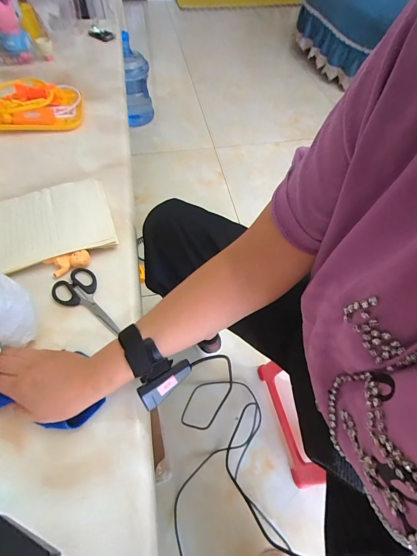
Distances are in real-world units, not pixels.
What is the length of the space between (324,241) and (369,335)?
8.6cm

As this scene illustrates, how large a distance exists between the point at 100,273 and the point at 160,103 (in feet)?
4.146

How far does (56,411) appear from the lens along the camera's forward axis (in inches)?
12.54

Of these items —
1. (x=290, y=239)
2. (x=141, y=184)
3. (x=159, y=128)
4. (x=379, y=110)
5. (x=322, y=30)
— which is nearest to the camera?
(x=379, y=110)

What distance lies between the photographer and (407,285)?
0.190 m

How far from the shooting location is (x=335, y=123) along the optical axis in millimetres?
217

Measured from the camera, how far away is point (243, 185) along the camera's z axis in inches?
48.01

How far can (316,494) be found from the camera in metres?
0.686

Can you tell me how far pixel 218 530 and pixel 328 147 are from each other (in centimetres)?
77.3

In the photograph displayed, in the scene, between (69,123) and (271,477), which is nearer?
(69,123)

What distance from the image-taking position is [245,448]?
71.3cm

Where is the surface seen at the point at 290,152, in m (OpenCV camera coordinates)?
(0.374, -0.579, 1.301)

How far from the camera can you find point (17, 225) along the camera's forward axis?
48.9 centimetres

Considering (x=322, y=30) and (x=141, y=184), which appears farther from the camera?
(x=322, y=30)

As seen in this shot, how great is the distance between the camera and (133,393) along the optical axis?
36.7 centimetres

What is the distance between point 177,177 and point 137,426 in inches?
44.34

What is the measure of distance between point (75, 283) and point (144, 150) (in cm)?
106.0

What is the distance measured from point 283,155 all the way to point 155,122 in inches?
25.22

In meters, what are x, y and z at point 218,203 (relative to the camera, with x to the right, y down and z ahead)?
(0.039, -0.314, 1.182)

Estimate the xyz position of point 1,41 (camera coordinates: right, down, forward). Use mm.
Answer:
(-558, -641, 746)

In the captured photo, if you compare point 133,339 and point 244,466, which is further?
point 244,466

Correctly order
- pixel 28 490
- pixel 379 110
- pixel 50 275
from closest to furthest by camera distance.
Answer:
pixel 379 110 → pixel 28 490 → pixel 50 275

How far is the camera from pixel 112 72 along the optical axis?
775mm
